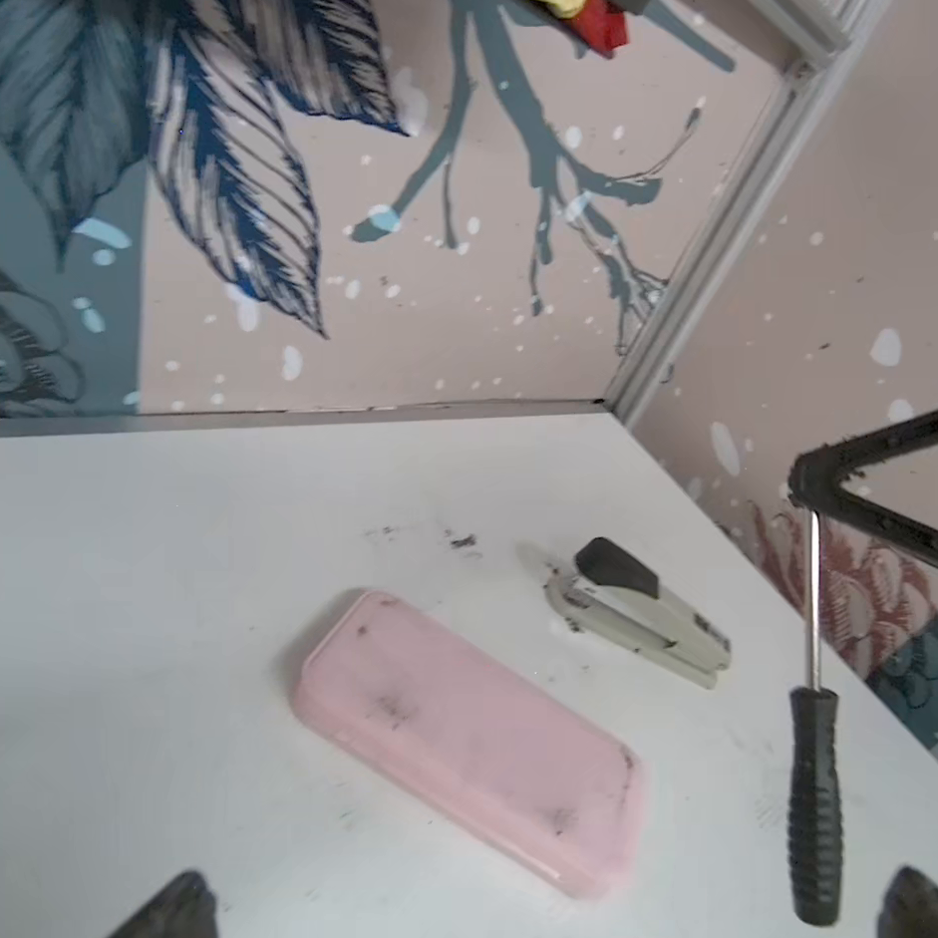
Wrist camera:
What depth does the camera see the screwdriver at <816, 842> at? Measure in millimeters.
223
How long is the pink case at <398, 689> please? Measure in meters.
0.201
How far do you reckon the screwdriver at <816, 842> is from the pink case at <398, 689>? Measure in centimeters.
22.4
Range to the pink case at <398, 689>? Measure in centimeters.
36.8
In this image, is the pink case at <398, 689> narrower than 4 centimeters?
No.
